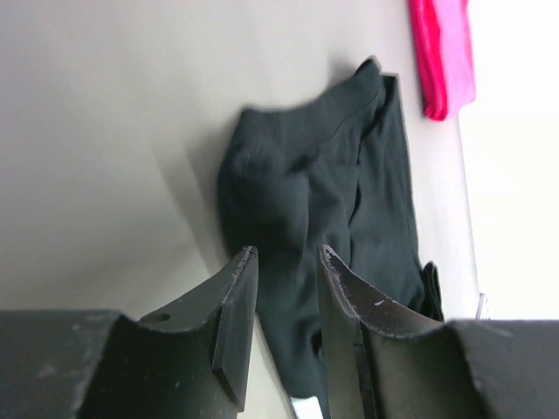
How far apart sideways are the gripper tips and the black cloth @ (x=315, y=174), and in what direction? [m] right 0.017
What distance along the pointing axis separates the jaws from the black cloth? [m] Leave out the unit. 0.063
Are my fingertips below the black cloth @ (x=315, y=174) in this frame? yes
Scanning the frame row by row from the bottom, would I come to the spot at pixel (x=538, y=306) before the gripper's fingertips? yes
